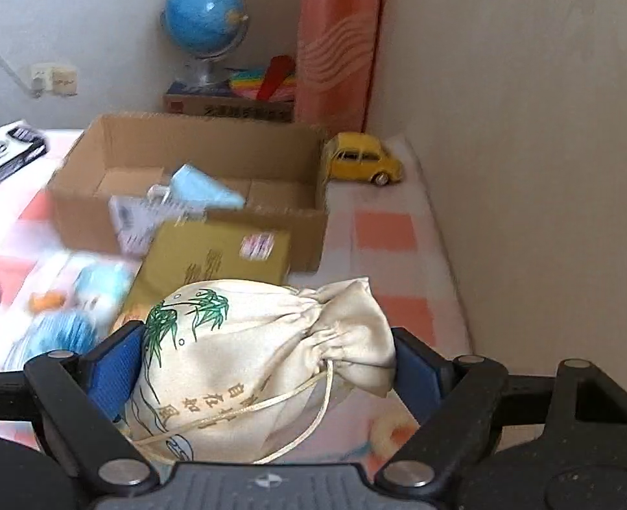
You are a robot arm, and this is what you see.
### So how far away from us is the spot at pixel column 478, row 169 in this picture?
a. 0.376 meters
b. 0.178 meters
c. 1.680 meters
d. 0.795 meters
a.

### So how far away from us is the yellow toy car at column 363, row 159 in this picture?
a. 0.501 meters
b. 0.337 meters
a.

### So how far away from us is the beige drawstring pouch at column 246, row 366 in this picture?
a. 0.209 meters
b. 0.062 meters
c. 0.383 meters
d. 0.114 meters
d.

